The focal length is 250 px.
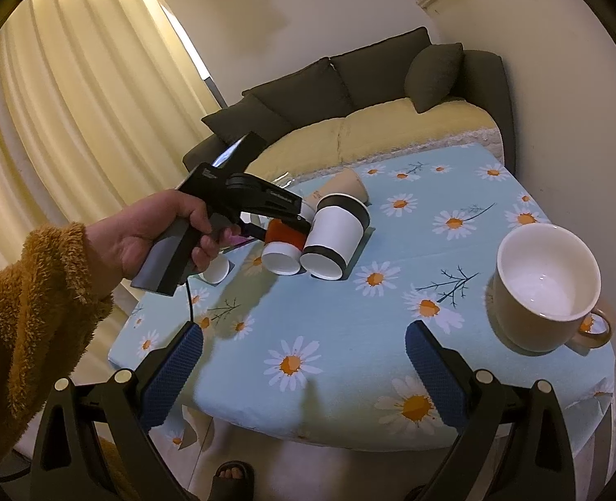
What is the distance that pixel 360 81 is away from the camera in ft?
3.414

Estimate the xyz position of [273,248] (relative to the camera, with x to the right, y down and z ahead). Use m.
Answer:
(-0.045, -0.002, 0.322)

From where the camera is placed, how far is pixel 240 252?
46.2 centimetres

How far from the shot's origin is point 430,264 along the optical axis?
26.2 cm

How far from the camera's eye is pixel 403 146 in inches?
28.23

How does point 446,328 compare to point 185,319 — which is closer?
point 446,328

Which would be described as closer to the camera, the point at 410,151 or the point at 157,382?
the point at 157,382

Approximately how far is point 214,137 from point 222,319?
1.014 metres

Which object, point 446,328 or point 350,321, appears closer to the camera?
point 446,328

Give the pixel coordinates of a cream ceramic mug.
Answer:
(543, 286)

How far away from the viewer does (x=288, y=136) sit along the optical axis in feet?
3.769

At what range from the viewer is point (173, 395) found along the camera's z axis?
0.249ft

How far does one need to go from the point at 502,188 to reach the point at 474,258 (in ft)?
0.529

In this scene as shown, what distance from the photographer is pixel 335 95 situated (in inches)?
44.00

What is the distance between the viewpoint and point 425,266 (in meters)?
0.264

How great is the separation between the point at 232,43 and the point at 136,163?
0.969 metres

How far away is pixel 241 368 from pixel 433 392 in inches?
9.28

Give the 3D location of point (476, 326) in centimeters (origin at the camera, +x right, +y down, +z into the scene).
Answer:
(15.4, 6.8, 18.3)
